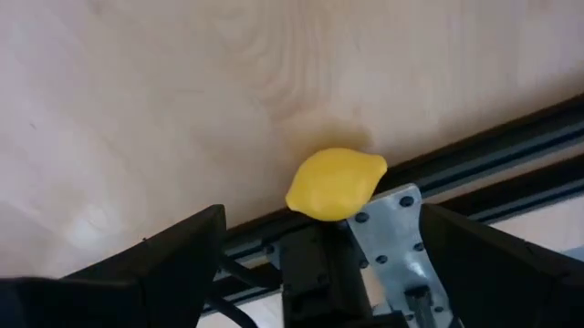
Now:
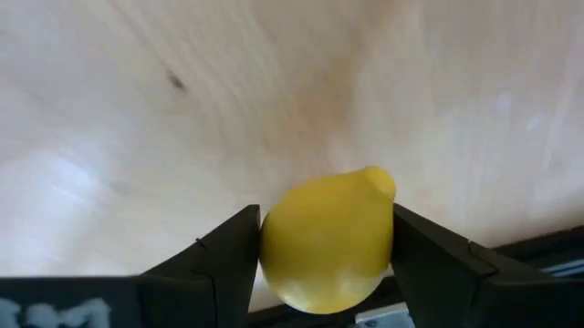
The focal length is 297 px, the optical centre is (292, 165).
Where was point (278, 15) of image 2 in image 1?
out of view
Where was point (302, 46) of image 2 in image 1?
out of view
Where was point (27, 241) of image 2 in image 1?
out of view
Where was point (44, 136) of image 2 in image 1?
out of view
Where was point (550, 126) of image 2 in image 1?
out of view
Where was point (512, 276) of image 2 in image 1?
on the gripper
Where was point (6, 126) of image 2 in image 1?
out of view
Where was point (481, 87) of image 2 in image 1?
out of view
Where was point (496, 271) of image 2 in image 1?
on the gripper
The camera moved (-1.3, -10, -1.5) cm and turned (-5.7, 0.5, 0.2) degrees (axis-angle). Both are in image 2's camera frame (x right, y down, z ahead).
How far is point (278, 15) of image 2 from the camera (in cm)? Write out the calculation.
Match in image 1: out of view, so can't triangulate
Estimated depth: about 9.4 cm
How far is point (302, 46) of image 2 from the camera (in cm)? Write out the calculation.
Match in image 1: out of view, so can't triangulate
Estimated depth: about 10.2 cm
